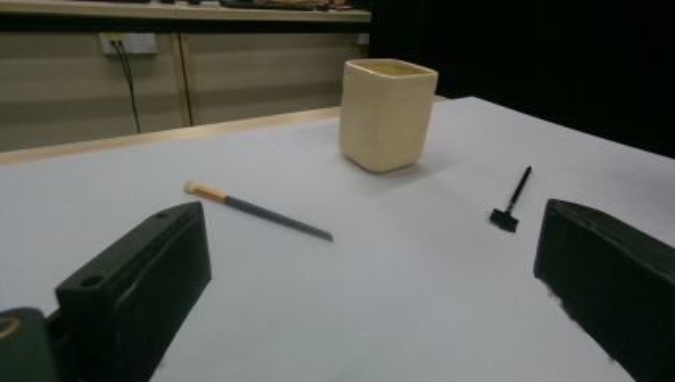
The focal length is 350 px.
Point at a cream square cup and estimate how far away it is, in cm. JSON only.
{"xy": [386, 112], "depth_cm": 35.0}
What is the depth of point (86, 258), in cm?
24.7
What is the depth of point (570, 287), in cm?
7.9
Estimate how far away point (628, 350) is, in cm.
6.7
